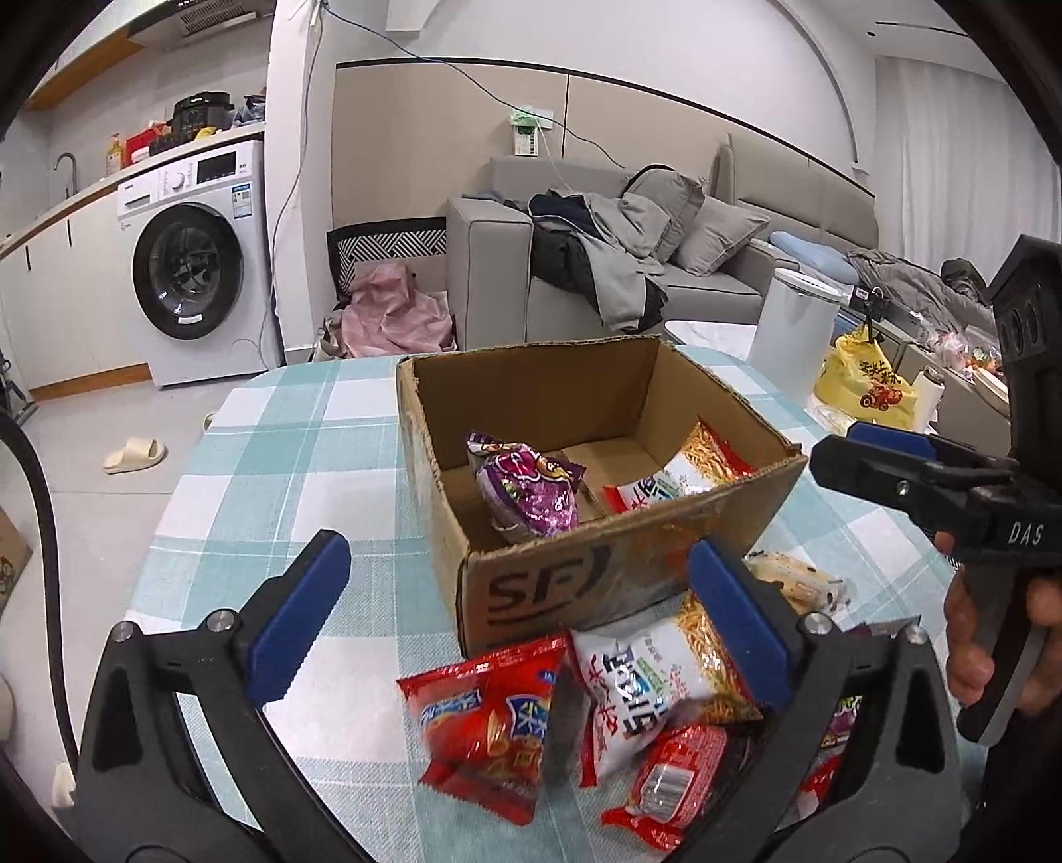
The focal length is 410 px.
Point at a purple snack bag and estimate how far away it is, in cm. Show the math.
Position in the image: (528, 488)
Endpoints: (476, 483), (578, 508)
Apparent span = √((578 - 476)² + (508 - 483)²) = 105 px
Real span ≈ 7.6 cm
Distance = focal length · real span / apparent span = 410 · 7.6 / 105 = 29.7 cm
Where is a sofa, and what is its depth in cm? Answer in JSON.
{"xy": [559, 312], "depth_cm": 134.6}
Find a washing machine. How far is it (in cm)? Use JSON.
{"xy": [193, 266], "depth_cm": 117.3}
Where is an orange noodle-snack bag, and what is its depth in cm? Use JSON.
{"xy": [691, 469], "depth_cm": 28.8}
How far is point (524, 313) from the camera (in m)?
1.348
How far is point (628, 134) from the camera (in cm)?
178.7
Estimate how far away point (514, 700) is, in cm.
15.9
